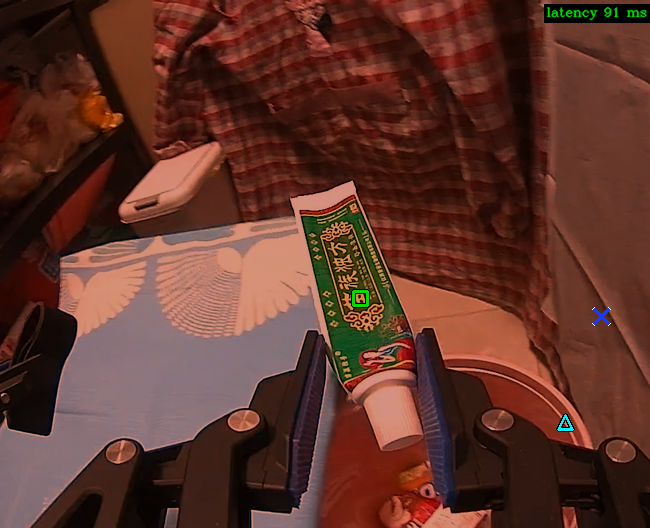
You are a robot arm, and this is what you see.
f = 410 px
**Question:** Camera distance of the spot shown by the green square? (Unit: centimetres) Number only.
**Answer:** 13.8

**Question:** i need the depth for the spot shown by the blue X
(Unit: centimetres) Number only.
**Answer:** 29.2

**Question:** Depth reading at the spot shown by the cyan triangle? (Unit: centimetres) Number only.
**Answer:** 29.5

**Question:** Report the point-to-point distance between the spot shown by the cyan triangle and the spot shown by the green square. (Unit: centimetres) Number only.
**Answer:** 28.0

